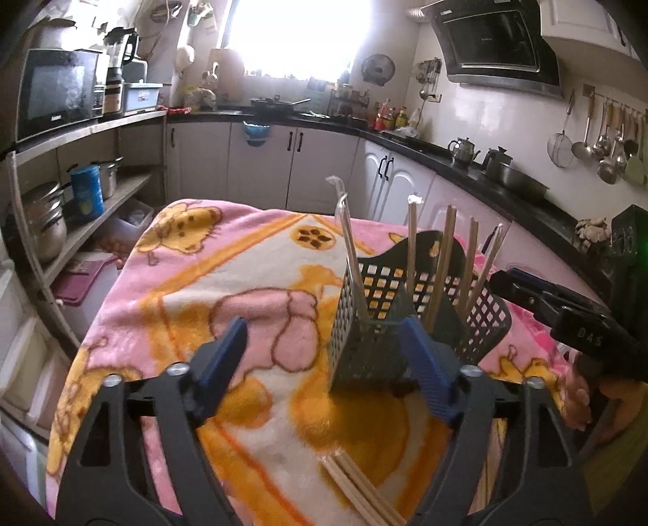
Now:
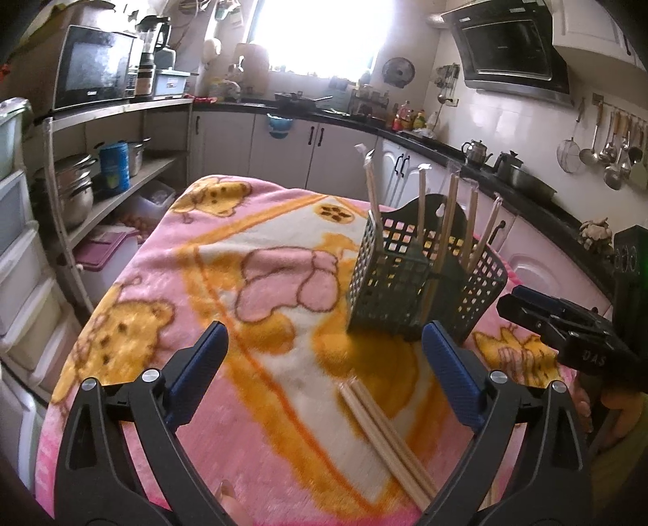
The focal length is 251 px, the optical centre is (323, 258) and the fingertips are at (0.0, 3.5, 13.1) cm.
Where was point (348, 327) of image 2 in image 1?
[330, 388]
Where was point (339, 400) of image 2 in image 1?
[323, 473]
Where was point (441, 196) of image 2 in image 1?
[435, 231]
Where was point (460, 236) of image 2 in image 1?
[457, 275]
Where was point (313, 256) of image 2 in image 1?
[289, 299]
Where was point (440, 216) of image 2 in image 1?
[433, 256]
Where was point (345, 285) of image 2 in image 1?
[326, 333]
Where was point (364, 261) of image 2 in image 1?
[346, 312]
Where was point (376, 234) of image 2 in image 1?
[356, 291]
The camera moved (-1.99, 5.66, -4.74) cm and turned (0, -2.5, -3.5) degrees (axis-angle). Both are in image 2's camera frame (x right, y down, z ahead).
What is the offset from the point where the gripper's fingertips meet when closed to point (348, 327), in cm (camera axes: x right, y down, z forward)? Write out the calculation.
Match in image 1: (330, 388)
Lens distortion: too large to triangulate
Depth by eye: about 28.2 cm
Right of the camera: about 2.9 cm
Down from the camera: about 8.0 cm
Offset = (right, down, depth) - fingertips = (2.9, 8.0, 28.2) - (0.0, 3.5, 13.1) = (2.9, 4.5, 15.1) cm
Would closing now pinch that exact spot? no
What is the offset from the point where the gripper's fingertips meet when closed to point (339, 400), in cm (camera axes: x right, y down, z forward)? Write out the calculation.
Match in image 1: (323, 473)
Lens distortion: too large to triangulate
Depth by eye: about 20.8 cm
Right of the camera: about 1.5 cm
Down from the camera: about 13.4 cm
Offset = (right, down, depth) - fingertips = (1.5, 13.4, 20.8) - (0.0, 3.5, 13.1) = (1.5, 9.9, 7.7) cm
Would closing now pinch that exact spot? no
